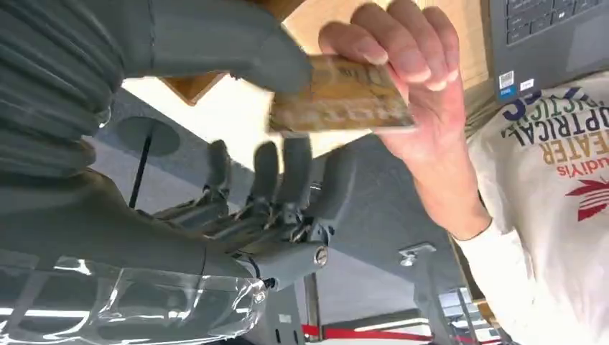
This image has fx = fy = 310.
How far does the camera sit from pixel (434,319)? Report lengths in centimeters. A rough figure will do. 285 cm
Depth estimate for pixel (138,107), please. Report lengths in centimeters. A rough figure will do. 134 cm
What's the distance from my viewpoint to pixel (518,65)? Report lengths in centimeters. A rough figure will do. 36 cm
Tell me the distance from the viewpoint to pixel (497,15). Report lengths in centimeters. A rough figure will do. 31 cm
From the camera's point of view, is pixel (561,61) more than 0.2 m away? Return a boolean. true
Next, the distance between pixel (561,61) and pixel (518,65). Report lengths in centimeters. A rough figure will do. 5 cm
